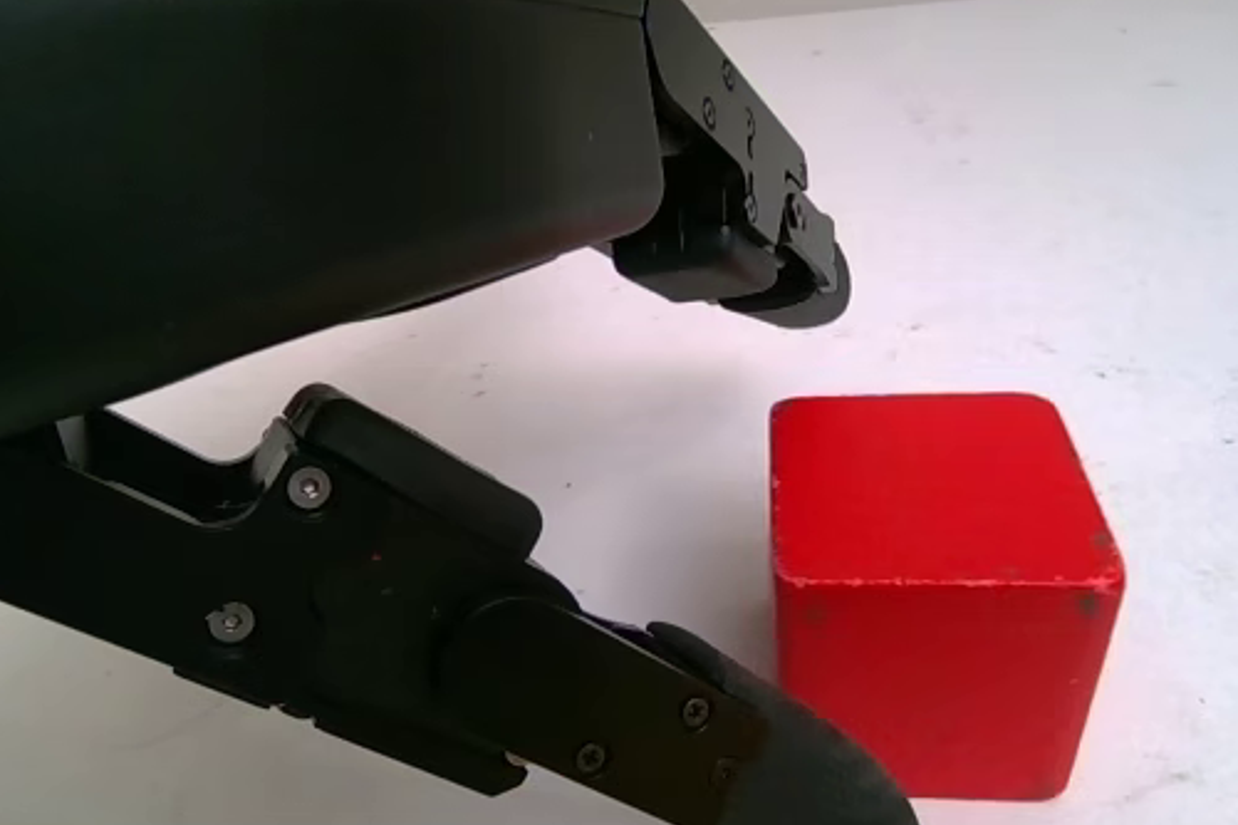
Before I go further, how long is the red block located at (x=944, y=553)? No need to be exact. 7 cm
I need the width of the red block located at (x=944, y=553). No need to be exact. 5 cm
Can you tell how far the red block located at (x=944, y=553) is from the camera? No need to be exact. 14 cm
